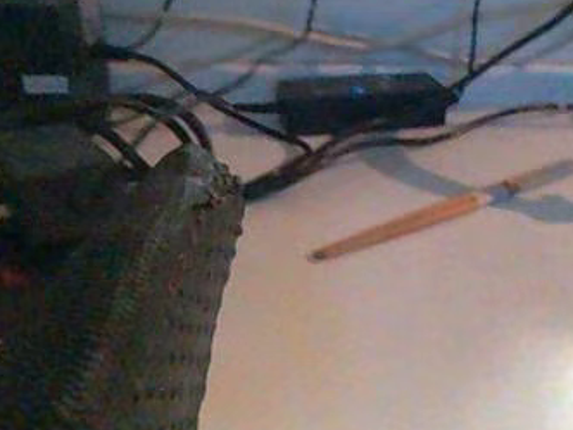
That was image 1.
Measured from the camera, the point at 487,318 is 33.5 centimetres away.
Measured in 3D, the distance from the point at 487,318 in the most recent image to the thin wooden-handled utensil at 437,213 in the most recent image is 10.6 centimetres.
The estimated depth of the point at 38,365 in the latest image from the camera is 6.5 centimetres.
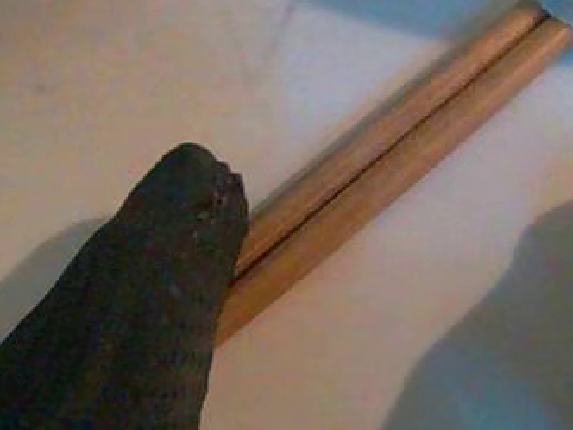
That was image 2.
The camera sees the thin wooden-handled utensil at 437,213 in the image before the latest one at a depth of 42.8 centimetres.
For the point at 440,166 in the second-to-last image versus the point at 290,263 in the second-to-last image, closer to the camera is the point at 290,263 in the second-to-last image.
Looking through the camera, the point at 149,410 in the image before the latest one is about 7.3 centimetres away.
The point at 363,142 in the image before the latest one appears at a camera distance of 52.7 centimetres.
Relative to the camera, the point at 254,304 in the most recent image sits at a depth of 10.6 centimetres.
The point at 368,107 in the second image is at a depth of 11.8 centimetres.
